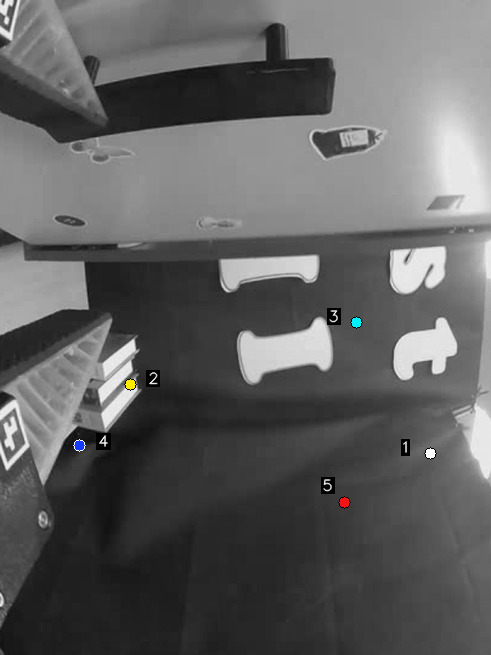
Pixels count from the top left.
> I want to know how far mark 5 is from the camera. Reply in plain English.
Mark 5 appears at a camera distance of 102.3 centimeters.
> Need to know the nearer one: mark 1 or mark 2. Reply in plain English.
Of mark 1 and mark 2, the one in front from the camera's view is mark 2.
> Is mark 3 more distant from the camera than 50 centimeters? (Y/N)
Y
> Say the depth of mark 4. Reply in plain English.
Along the camera's viewing axis, mark 4 is 113.3 centimeters out.
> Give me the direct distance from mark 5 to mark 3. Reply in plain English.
Going straight from mark 5 to mark 3 covers 55.0 centimeters.
